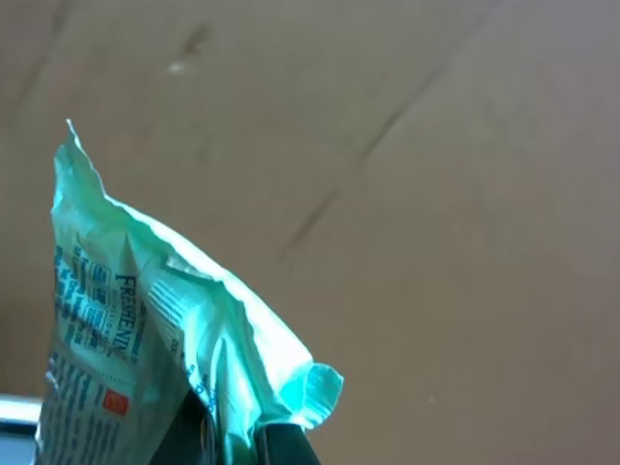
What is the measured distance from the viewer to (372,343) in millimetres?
317

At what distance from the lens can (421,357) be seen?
34.1 centimetres

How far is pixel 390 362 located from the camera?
0.334m

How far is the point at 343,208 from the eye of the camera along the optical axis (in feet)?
0.828

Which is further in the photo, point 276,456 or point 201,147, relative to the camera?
point 201,147

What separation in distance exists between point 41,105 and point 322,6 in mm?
116

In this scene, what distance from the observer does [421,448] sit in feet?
1.339

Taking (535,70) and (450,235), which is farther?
(450,235)

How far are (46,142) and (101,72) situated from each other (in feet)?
0.118

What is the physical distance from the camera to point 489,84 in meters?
0.244

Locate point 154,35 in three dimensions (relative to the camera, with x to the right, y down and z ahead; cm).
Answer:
(-5.8, -7.4, 17.9)

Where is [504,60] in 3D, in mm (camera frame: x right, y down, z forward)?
(88, -79, 239)

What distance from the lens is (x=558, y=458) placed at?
504 millimetres

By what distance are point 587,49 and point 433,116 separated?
0.267ft

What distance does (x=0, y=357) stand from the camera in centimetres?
22.5

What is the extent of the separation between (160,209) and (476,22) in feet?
0.526

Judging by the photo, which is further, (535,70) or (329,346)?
(329,346)

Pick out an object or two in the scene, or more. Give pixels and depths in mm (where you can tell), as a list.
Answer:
- packet [134, 330]
- cardboard wall [448, 145]: 254 mm
